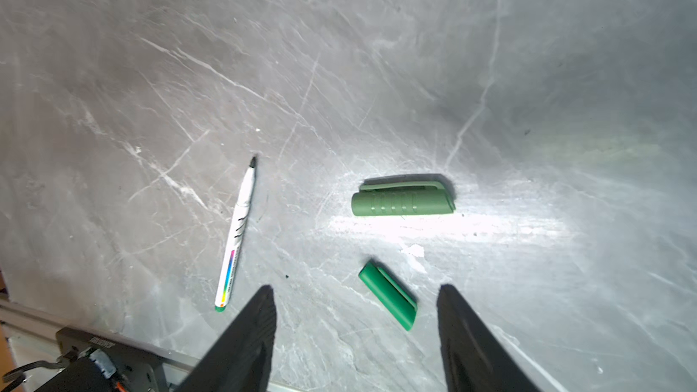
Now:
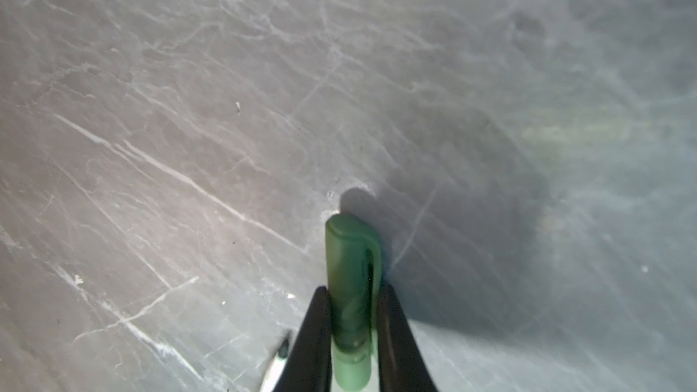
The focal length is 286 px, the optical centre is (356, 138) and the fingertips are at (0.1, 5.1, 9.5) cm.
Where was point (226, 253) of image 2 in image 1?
[225, 109]
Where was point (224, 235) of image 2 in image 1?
[225, 98]
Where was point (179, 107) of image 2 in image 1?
[207, 24]
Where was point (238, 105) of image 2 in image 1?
[235, 19]
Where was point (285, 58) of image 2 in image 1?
out of view
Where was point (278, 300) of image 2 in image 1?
[251, 134]
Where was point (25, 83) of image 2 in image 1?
[127, 22]
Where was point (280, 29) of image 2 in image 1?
out of view
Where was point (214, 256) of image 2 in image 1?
[219, 112]
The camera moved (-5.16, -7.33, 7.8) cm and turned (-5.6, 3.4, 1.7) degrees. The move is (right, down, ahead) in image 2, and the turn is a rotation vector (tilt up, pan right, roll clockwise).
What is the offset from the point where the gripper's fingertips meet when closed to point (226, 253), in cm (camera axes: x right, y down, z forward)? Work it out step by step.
Same point in image 1: (225, 109)
Lens distortion: small
With the camera's turn undone = (225, 109) rotated by (5.6, -3.4, -1.7) degrees = (200, 83)
Disparity in y = 83 - 253 = -170 px
Pixels from centre = 83 - 138 = -55 px
Depth = (focal length × move down - pixels from centre × move ahead) / disparity = (286 × (-7.33) - (-55) × 7.8) / (-170) = (-2096.38 - (-429)) / (-170) = -1667.38 / (-170) = 9.8 cm
Right of the camera ≈ -4.5 cm
Down from the camera ≈ 3.7 cm
Offset = (right, down, depth) - fingertips = (-4.5, 3.7, 9.8) - (0.1, 5.1, 9.5) = (-4.6, -1.4, 0.3) cm
Between the fingers? maybe
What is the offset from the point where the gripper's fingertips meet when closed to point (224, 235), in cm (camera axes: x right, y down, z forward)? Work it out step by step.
Same point in image 1: (225, 98)
Lens distortion: small
With the camera's turn undone = (225, 98) rotated by (5.6, -3.4, -1.7) degrees = (200, 72)
Disparity in y = 72 - 235 = -163 px
Pixels from centre = 72 - 138 = -66 px
Depth = (focal length × move down - pixels from centre × move ahead) / disparity = (286 × (-7.33) - (-66) × 7.8) / (-163) = (-2096.38 - (-514.8)) / (-163) = -1581.58 / (-163) = 9.7 cm
Right of the camera ≈ -4.5 cm
Down from the camera ≈ 3.1 cm
Offset = (right, down, depth) - fingertips = (-4.5, 3.1, 9.7) - (0.1, 5.1, 9.5) = (-4.6, -2.0, 0.2) cm
Between the fingers? maybe
